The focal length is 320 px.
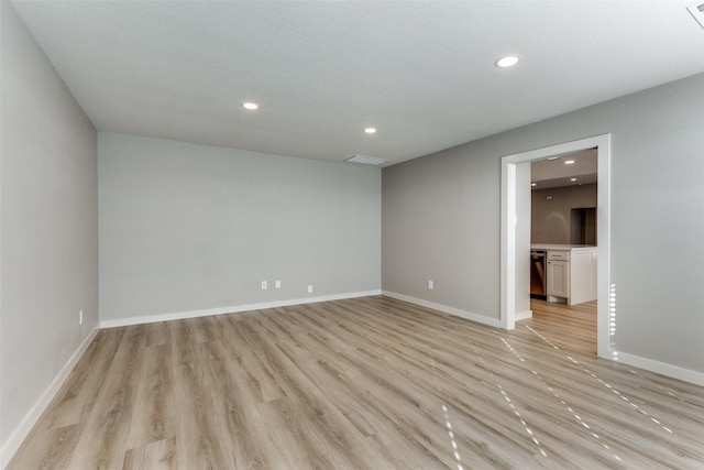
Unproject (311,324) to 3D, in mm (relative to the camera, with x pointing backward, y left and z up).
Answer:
(-4078, 519, -1152)

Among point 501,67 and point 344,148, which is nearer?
point 501,67

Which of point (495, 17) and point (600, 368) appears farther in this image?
point (600, 368)

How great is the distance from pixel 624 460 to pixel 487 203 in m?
2.98

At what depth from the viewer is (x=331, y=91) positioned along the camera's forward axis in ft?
9.08

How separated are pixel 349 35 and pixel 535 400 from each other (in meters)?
2.74

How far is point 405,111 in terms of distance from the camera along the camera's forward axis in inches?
127

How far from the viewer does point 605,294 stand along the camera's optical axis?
116 inches

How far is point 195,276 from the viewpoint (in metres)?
4.40

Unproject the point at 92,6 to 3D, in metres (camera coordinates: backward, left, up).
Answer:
(-1.71, 1.41, 1.24)

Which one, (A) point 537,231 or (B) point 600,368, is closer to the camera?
(B) point 600,368

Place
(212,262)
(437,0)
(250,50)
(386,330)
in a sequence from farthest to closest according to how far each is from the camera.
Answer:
(212,262) → (386,330) → (250,50) → (437,0)

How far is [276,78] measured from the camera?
252 cm

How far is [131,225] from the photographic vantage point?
13.1 ft

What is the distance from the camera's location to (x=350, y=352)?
3105 millimetres

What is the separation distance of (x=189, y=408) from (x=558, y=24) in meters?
3.31

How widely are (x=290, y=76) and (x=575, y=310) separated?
509 cm

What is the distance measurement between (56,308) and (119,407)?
0.92 meters

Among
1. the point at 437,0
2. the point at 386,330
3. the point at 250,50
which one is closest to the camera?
the point at 437,0

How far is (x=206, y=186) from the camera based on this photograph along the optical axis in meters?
4.48

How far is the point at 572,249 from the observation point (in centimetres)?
501

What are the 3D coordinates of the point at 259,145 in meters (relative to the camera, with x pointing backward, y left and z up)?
(-4.50, 1.33, 1.27)

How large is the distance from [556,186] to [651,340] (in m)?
6.56
